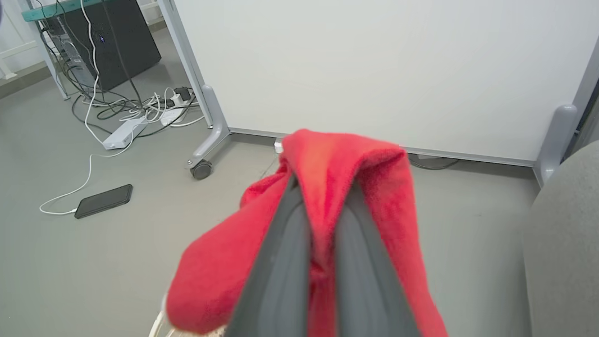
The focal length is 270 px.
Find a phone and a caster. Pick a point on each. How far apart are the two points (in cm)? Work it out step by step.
Phone: at (114, 197), depth ≈ 83.9 cm
Caster: at (201, 171), depth ≈ 85.4 cm
Offset in the image plane ≈ 28.5 cm
Depth offset = 85.4 − 83.9 = 1.5 cm
Distance = √(offset in the image plane² + depth offset²) = √(28.5² + 1.5²) = 28.5 cm
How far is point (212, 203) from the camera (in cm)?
77.9
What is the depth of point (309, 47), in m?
0.675
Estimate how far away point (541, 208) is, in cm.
40.5
